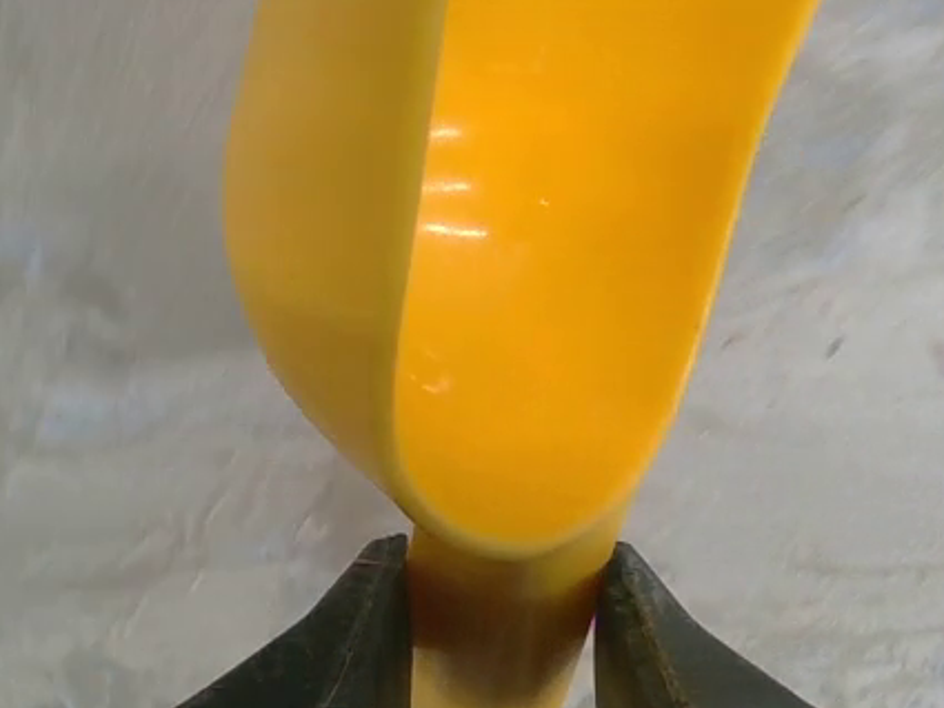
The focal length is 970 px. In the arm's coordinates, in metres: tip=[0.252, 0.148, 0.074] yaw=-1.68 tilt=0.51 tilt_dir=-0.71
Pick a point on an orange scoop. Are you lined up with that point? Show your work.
Orange scoop: pixel (531, 236)
Where the gripper would land: (502, 618)
Gap right in the picture ≈ 0.005 m
Gap up in the picture ≈ 0.057 m
Picture right, in the arm's axes = (cos(yaw), sin(yaw)) = (cos(-1.68), sin(-1.68)) = (-0.109, -0.994)
Picture up, in the arm's axes = (-sin(yaw), cos(yaw)) = (0.994, -0.109)
Move = gap right × picture right + gap up × picture up = 0.005 × (-0.109, -0.994) + 0.057 × (0.994, -0.109) = (0.056, -0.011) m
Target = tip + move = (0.252, 0.148) + (0.056, -0.011) = (0.308, 0.137) m
Distance to move = √(0.056² + (-0.011)²) = 0.057 m
Lined up (within 0.02 m)? 0.057 ≥ 0.02, so no
